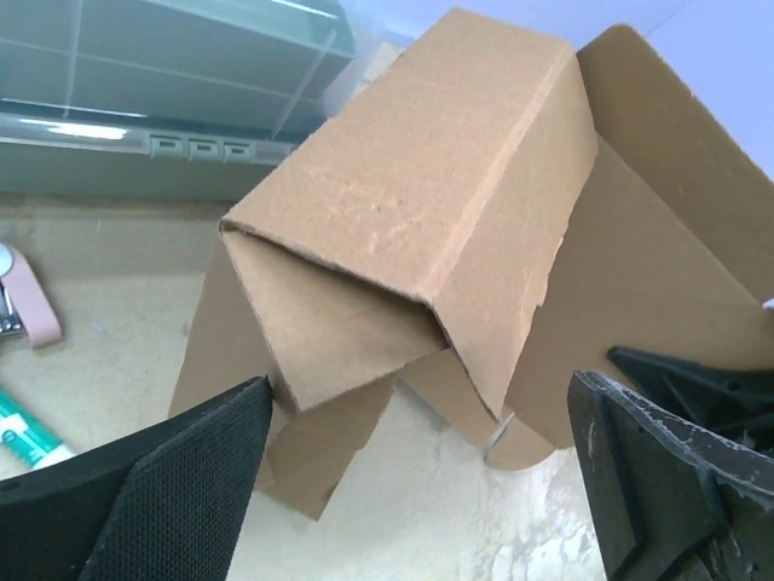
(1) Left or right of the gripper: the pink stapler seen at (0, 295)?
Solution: The pink stapler seen at (0, 295)? left.
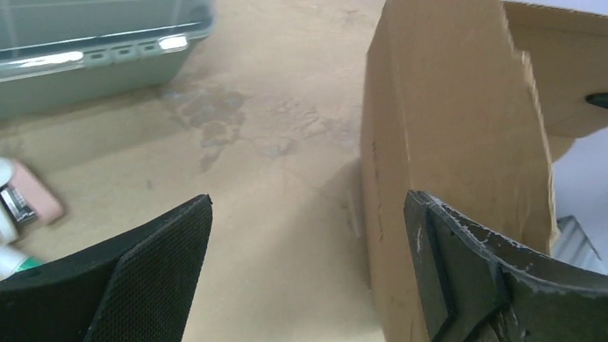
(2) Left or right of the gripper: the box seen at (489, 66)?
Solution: The box seen at (489, 66)? right.
